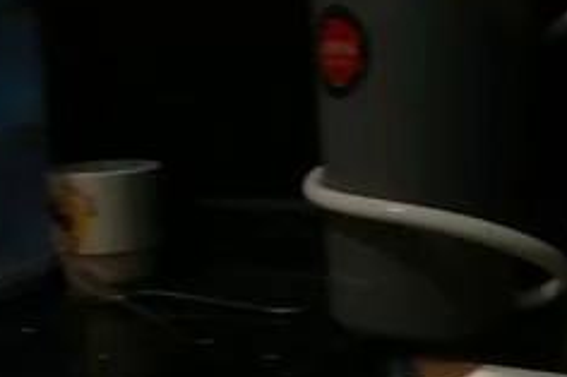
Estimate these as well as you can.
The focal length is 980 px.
(1) Does the width of the small cup at (104,200) exceed 4 cm? Return a boolean.
Solution: true
(2) Camera distance of the small cup at (104,200)? Report lengths in cm.
Solution: 67.6 cm
